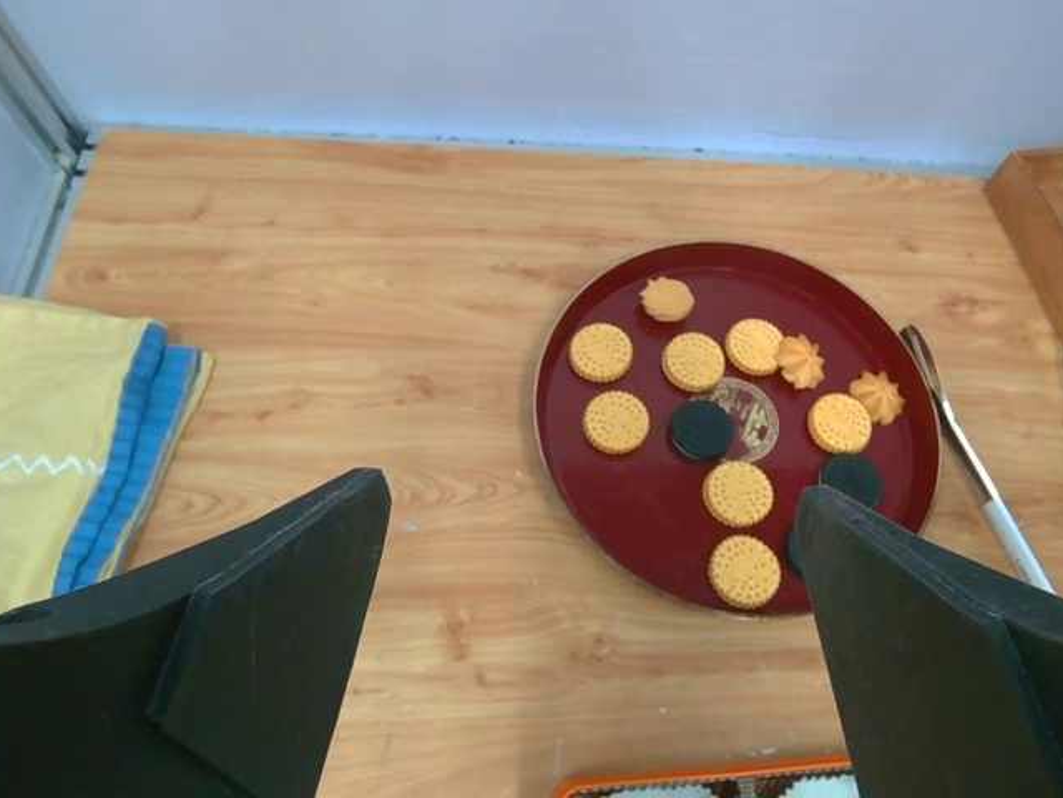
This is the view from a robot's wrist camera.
### Along the camera's axes, how far is it from the golden cookie at (743,566) to the dark red plate at (630,494) in each of left/right, up/down and forward/back?
left by 7.5 cm, up by 4.5 cm and forward by 2.6 cm

### Is a gripper opening of 3 cm too small to fit around the golden cookie?
yes

